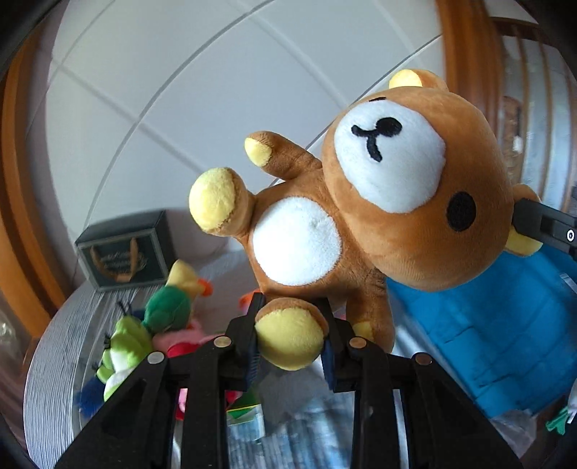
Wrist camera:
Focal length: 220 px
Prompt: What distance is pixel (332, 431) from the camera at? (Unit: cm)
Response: 24.4

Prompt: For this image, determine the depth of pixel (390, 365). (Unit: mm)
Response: 64

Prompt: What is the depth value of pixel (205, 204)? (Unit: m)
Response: 0.092

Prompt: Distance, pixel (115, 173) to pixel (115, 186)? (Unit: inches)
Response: 1.5

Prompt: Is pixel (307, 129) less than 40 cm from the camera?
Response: nope

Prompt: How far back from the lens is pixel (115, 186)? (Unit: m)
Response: 0.467

